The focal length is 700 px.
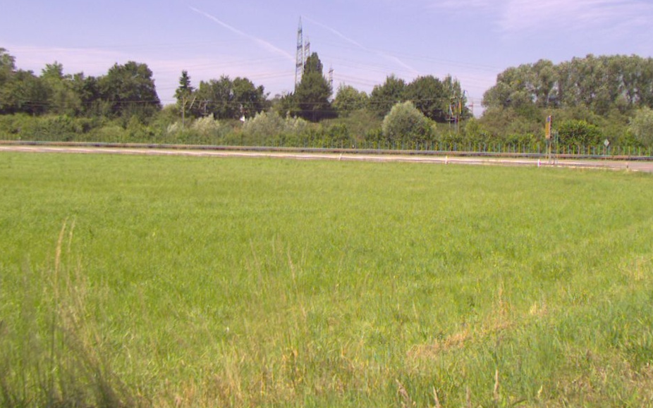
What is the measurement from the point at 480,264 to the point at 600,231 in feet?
28.5

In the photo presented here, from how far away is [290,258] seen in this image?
14.9m

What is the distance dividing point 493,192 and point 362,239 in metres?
18.6

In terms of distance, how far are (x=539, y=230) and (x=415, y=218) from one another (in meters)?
3.64

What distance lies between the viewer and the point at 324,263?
1489 cm

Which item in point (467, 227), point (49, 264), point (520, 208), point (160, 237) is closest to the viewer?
point (49, 264)

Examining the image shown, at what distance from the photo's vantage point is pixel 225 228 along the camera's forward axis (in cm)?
1975

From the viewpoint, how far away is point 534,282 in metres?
13.5

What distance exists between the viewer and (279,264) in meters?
14.4

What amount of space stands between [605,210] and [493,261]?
13.8 meters

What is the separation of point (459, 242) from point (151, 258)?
312 inches

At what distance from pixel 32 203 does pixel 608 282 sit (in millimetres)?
18244

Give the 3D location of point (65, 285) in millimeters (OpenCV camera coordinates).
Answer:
(-4503, 1337, 12049)

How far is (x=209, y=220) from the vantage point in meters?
21.1

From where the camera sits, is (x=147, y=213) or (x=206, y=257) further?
(x=147, y=213)

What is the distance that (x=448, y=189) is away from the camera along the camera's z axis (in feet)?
121

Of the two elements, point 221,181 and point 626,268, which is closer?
point 626,268

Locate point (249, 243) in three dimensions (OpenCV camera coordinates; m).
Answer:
(-1.79, 0.87, 16.27)

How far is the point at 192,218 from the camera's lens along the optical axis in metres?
21.1

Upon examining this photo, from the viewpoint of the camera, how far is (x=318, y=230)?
19.2m

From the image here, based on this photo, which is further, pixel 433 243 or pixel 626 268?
pixel 433 243

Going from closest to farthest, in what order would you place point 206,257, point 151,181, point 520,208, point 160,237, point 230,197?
1. point 206,257
2. point 160,237
3. point 520,208
4. point 230,197
5. point 151,181

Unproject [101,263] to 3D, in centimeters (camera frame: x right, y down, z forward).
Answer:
(-458, 115, 1424)
